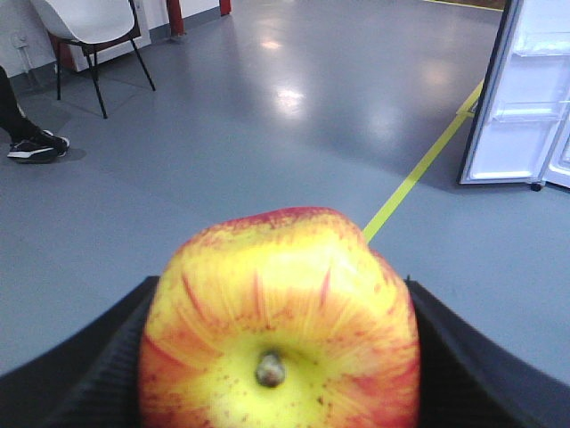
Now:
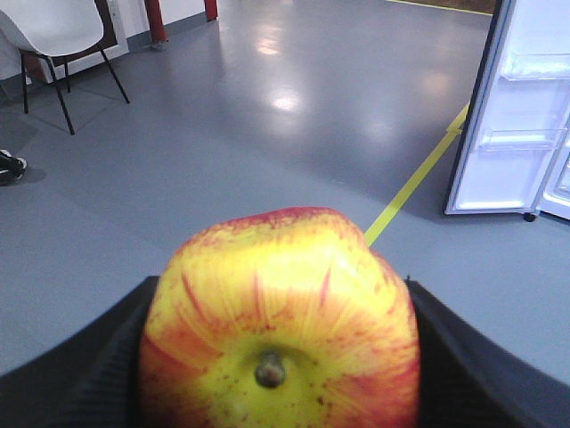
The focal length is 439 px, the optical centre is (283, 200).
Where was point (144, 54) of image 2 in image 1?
[165, 46]
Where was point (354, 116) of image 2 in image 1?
[369, 101]
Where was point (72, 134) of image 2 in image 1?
[105, 118]
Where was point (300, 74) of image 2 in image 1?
[314, 63]
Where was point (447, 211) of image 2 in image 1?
[462, 181]
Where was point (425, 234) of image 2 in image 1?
[441, 202]
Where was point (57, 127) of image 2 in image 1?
[89, 111]
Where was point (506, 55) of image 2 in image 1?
[518, 34]
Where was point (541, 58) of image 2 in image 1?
[549, 37]
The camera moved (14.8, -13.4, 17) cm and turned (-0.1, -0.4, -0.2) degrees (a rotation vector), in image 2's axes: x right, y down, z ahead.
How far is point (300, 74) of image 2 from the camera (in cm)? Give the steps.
Match in image 1: (314, 63)
Lens distortion: small
With the camera's turn undone = (314, 63) rotated by (0.1, 0.4, 0.2) degrees = (318, 62)
Disparity in x = 318 − 300 = 18 px
Pixels from centre = 318 − 283 = 35 px
Depth = (focal length × move right − pixels from centre × move ahead) / disparity = (439 × 14.8 − 35 × 17) / 18 = (6497.2 − 595) / 18 = 5902.2 / 18 = 327.9 cm
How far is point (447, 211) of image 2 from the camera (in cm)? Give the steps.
Match in image 1: (462, 181)
Lens distortion: small
With the camera's turn undone = (462, 181) rotated by (0.1, 0.4, 0.2) degrees = (466, 181)
Disparity in y = 181 − 211 = -30 px
Pixels from centre = 181 − 200 = -19 px
Depth = (focal length × move down − pixels from centre × move ahead) / disparity = (439 × (-13.4) − (-19) × 17) / (-30) = (-5882.6 − (-323)) / (-30) = -5559.6 / (-30) = 185.3 cm
